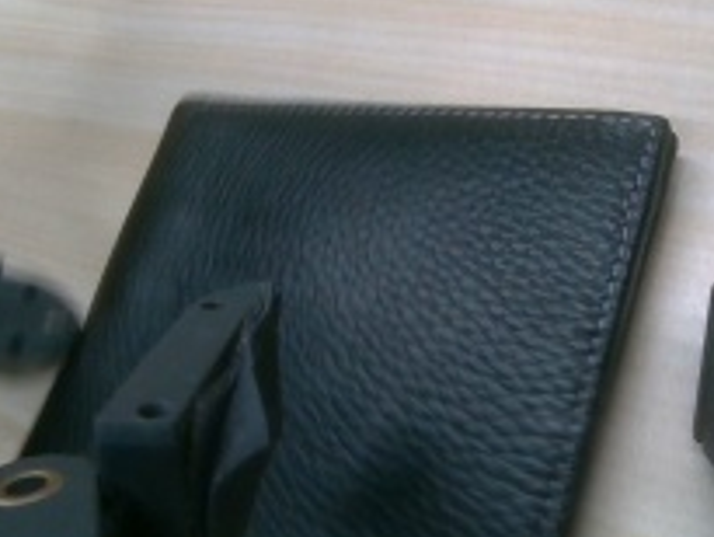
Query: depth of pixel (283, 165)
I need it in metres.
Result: Seen from the camera, pixel (283, 165) lies at a depth of 0.167 metres.
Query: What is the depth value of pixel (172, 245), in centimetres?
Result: In camera coordinates, pixel (172, 245) has a depth of 17.4 centimetres.
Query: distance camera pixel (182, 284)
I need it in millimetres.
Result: The distance between the lens and pixel (182, 284) is 167 millimetres.
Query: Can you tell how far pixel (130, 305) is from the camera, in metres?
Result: In this image, the depth of pixel (130, 305) is roughly 0.172 metres.
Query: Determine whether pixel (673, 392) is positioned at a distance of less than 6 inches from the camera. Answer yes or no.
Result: yes
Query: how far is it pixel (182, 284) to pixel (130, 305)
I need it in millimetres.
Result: Pixel (182, 284) and pixel (130, 305) are 14 millimetres apart.
